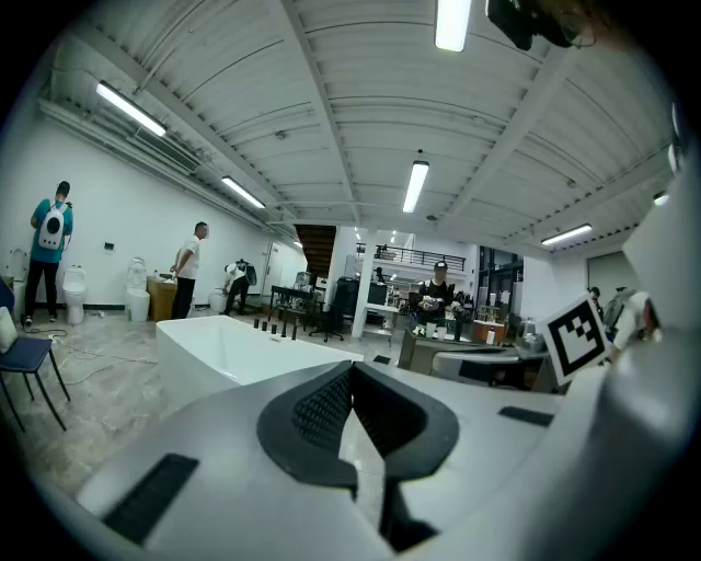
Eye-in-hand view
> Does the camera see the point at (285, 351) from a shorter distance than the point at (363, 317)? Answer yes or no.
yes
> Does the camera see the point at (228, 365) from a shorter distance than the point at (287, 138)? Answer yes or no.
yes
> Does the camera see the point at (421, 135) from a shorter distance than the point at (378, 155)? Answer yes or no.
yes
> Estimate the camera's range to the point at (344, 181).
roughly 8.0 feet
> How far is the point at (344, 181) located from the point at (363, 317)?
roughly 9.4 feet
> how far away is the point at (285, 351) from the point at (287, 138)
roughly 8.6 feet
